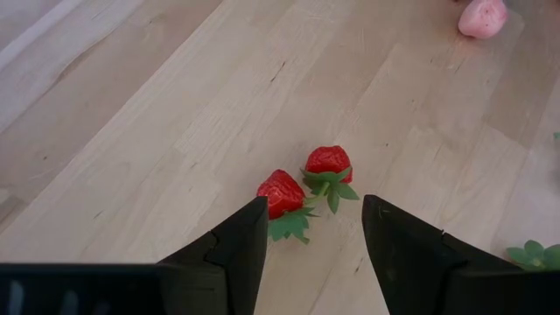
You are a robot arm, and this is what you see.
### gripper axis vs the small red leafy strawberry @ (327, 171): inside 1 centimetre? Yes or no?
no

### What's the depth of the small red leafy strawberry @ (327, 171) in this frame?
17.9 centimetres

